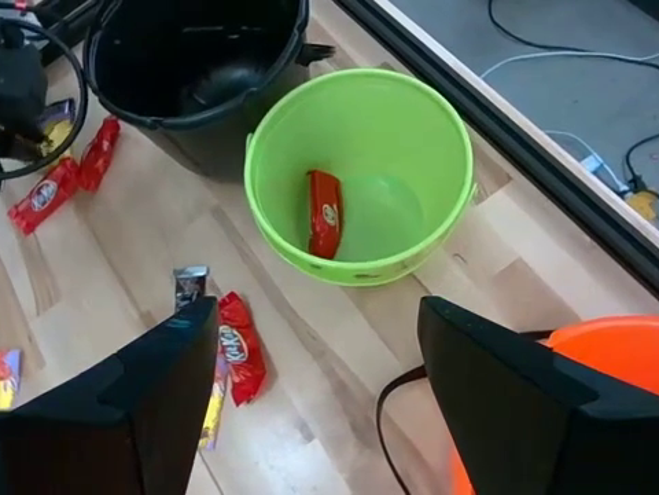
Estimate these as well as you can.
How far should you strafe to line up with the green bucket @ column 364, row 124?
right: 2.0 in
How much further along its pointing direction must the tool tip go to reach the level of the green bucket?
10.7 in
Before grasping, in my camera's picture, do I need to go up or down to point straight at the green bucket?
up
